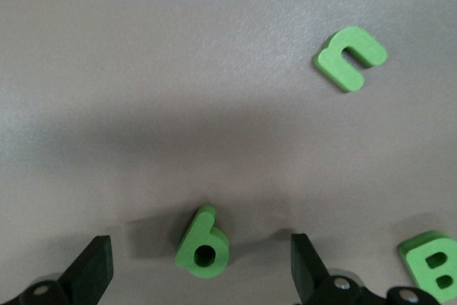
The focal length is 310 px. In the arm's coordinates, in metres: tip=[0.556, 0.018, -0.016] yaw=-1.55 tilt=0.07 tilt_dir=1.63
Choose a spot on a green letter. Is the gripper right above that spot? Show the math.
Green letter: pixel (202, 245)
Going straight down, the gripper lands at: (202, 239)
Gap right in the picture ≈ 0.001 m
Gap up in the picture ≈ 0.001 m
Picture right, in the arm's axes = (cos(yaw), sin(yaw)) = (cos(-1.55), sin(-1.55)) = (0.021, -1.000)
Picture up, in the arm's axes = (-sin(yaw), cos(yaw)) = (1.000, 0.021)
Move = gap right × picture right + gap up × picture up = 0.001 × (0.021, -1.000) + 0.001 × (1.000, 0.021) = (0.001, -0.001) m
Goal = tip + move = (0.556, 0.018) + (0.001, -0.001) = (0.557, 0.017) m
Distance to move = √(0.001² + (-0.001)²) = 0.001 m
Lined up (within 0.02 m)? 0.001 < 0.02, so yes
